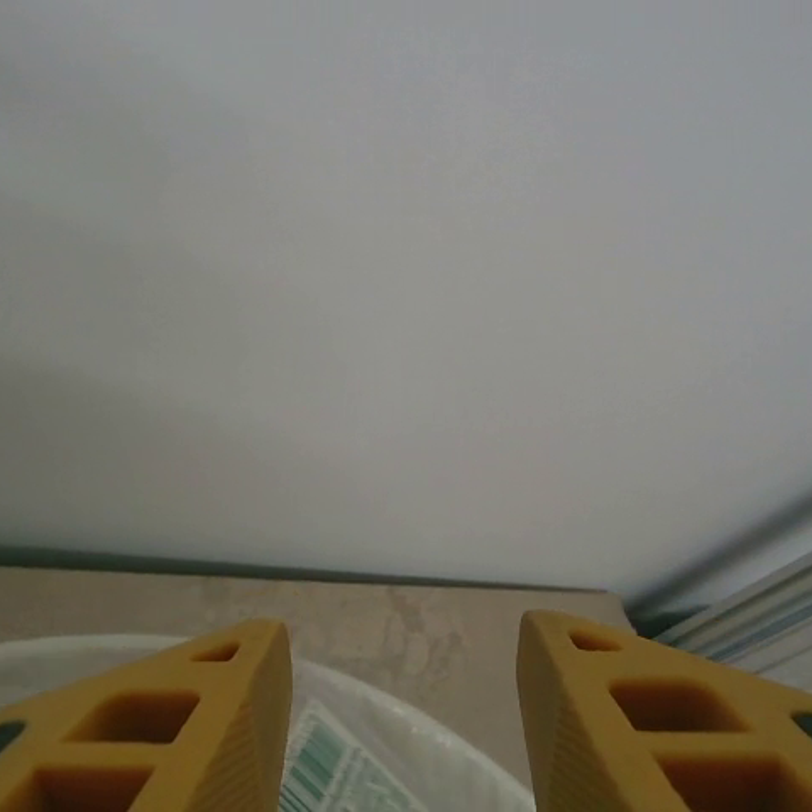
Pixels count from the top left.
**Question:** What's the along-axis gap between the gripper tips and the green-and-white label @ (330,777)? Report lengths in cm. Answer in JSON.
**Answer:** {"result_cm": 3.0}

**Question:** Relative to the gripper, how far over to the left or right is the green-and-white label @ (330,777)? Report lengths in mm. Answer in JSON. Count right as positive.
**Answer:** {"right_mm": -16}

